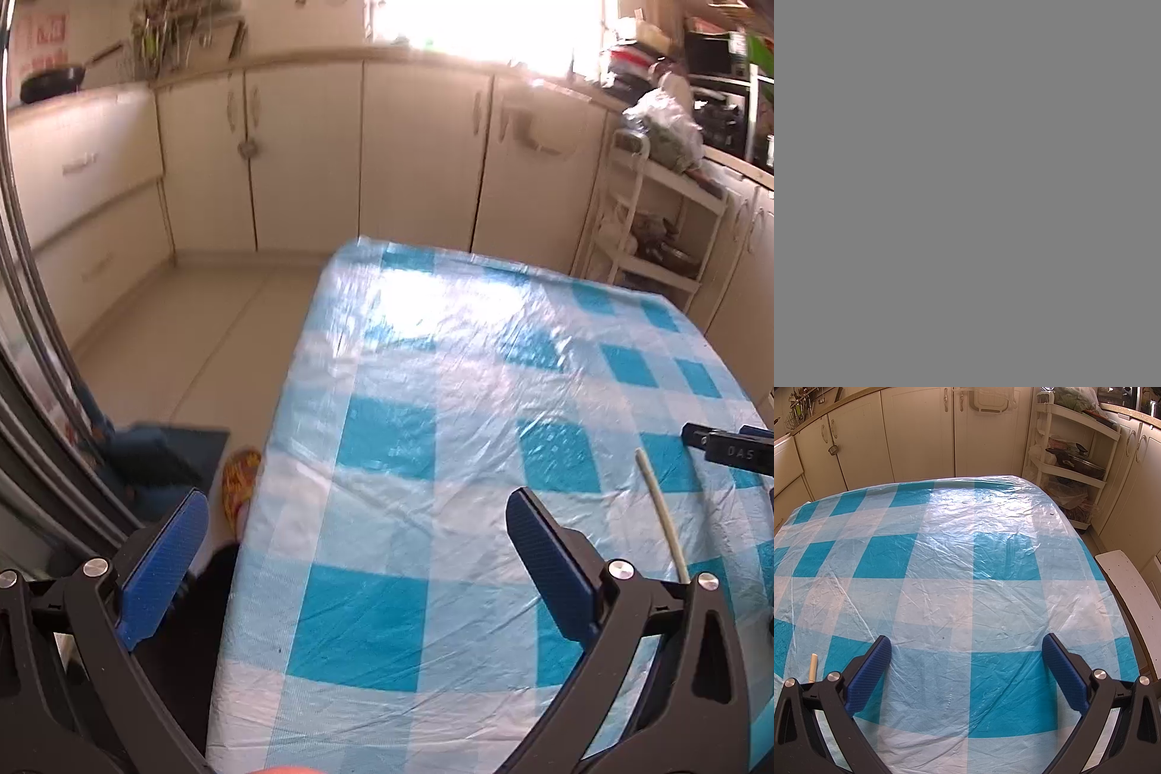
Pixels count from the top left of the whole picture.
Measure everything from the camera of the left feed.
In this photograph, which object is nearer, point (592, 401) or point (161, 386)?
point (592, 401)

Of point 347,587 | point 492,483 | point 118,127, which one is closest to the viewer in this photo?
point 347,587

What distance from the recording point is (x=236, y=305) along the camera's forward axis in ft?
3.52

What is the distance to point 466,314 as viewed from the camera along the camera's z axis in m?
0.32

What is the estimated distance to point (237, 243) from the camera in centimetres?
118.5

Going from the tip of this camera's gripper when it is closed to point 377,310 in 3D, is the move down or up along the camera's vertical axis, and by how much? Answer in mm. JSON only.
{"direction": "up", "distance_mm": 100}

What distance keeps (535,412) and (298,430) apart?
0.16 metres

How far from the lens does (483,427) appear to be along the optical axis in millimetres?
228

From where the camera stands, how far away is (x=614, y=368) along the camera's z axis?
11.33 inches

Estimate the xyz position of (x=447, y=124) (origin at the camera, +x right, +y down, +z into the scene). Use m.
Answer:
(0.193, -0.754, 0.849)

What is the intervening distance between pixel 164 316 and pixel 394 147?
2.934 feet

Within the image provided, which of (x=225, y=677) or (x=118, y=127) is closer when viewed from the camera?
(x=225, y=677)

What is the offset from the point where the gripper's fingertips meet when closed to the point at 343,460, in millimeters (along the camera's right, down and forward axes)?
(-12, 5, 69)

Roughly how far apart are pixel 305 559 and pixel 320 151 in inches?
44.61

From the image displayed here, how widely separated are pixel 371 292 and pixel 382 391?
0.12 meters

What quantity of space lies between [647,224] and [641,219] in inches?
1.24

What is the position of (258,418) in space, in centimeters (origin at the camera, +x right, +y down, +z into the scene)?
(-28.6, 7.0, 77.9)

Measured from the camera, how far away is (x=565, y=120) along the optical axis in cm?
68.4

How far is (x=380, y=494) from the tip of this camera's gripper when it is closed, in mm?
61

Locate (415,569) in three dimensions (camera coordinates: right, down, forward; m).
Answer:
(0.015, 0.086, 0.158)

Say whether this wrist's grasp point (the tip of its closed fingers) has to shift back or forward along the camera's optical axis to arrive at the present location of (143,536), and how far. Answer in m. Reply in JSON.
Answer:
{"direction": "back", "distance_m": 0.057}

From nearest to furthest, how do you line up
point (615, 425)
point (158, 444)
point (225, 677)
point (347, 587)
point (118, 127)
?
1. point (225, 677)
2. point (347, 587)
3. point (615, 425)
4. point (158, 444)
5. point (118, 127)

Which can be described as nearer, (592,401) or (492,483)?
(492,483)

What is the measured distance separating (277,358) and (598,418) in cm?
81.2

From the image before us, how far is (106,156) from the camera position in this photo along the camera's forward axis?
2.167ft

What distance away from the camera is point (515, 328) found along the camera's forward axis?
313mm

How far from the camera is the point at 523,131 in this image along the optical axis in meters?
0.82
